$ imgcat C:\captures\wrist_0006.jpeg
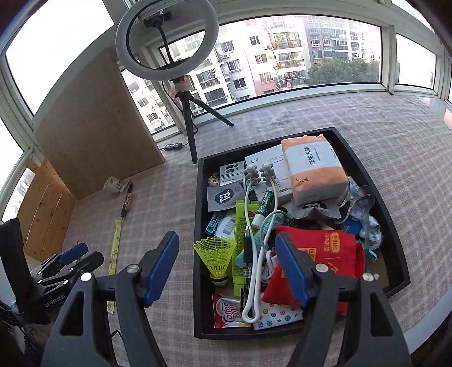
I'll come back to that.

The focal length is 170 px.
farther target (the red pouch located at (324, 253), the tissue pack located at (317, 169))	the tissue pack
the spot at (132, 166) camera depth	51.3 centimetres
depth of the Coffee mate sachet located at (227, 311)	22.0 centimetres
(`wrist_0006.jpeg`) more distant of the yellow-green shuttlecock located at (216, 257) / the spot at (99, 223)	the spot at (99, 223)
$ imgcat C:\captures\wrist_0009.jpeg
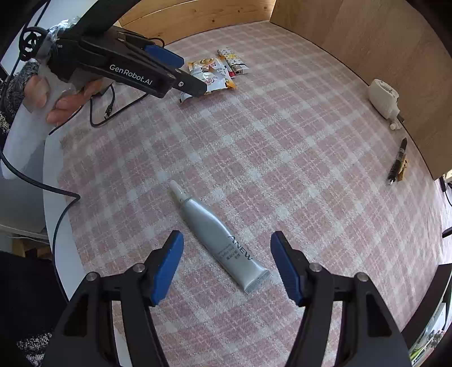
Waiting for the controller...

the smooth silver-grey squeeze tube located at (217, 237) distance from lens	14.2 centimetres
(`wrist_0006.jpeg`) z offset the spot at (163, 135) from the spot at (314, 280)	52.8 centimetres
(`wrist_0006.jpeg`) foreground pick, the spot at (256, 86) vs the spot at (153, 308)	the spot at (153, 308)
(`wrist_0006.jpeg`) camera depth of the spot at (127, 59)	28.3 centimetres
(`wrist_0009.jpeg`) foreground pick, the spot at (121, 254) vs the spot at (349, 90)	the spot at (121, 254)
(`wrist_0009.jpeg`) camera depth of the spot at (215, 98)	19.8 centimetres
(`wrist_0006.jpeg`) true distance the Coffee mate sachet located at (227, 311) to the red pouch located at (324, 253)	17.0 centimetres
